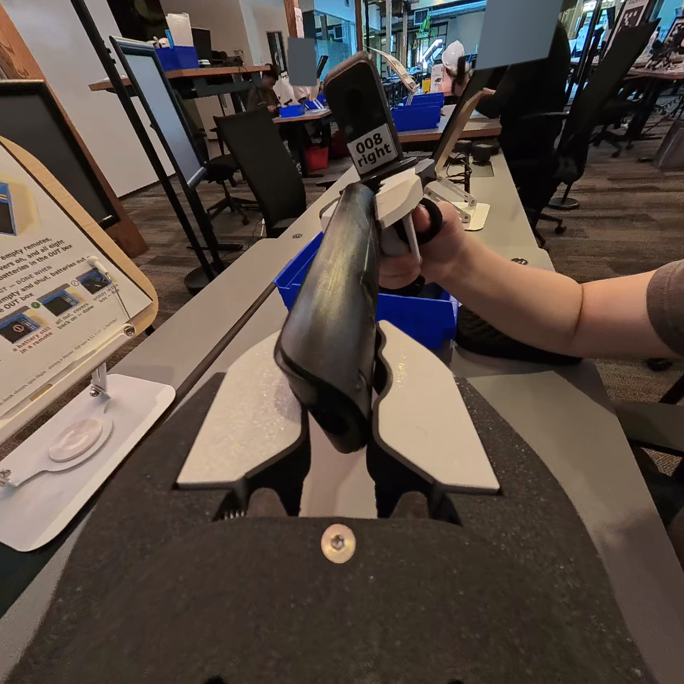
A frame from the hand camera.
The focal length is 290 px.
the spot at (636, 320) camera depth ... 30.9 cm
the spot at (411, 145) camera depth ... 169.1 cm
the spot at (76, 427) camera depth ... 40.3 cm
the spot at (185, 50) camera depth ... 172.4 cm
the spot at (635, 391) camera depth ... 116.3 cm
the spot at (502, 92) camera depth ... 148.9 cm
